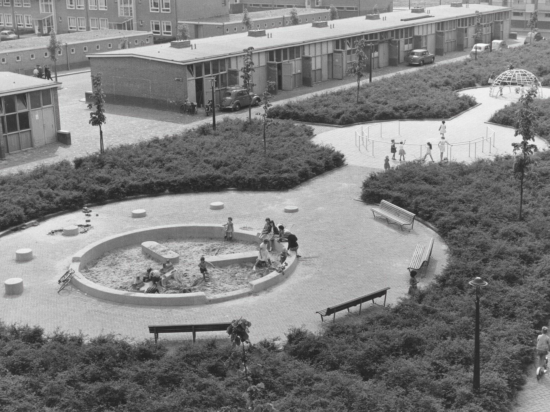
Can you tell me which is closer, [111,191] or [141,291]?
[141,291]

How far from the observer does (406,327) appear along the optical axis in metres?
20.5

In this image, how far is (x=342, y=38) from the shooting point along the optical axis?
61.9 metres

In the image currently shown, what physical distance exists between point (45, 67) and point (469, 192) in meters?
40.7

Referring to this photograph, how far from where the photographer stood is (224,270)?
2547 cm

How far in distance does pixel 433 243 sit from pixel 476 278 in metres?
10.6

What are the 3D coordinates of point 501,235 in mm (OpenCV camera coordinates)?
(7584, 984, 26646)

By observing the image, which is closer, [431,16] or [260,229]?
[260,229]

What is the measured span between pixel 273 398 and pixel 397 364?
125 inches

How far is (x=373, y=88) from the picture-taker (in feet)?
176

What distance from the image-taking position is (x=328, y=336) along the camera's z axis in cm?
2000

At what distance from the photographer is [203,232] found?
28.5m

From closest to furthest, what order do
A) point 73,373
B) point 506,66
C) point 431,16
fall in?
point 73,373 < point 506,66 < point 431,16

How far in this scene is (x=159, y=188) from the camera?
1318 inches

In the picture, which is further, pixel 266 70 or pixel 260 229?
pixel 266 70

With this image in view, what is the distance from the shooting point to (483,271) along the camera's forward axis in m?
23.9

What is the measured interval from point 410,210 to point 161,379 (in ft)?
49.6

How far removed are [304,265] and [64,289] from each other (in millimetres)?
7487

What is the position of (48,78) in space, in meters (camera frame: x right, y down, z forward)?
(-17.11, -9.68, 60.24)

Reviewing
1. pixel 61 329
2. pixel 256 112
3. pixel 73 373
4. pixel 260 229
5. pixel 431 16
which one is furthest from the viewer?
pixel 431 16

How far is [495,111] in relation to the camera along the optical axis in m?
47.6

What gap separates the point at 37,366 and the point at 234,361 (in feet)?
21.3

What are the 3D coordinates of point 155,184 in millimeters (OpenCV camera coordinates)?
(-5010, -909, 33413)
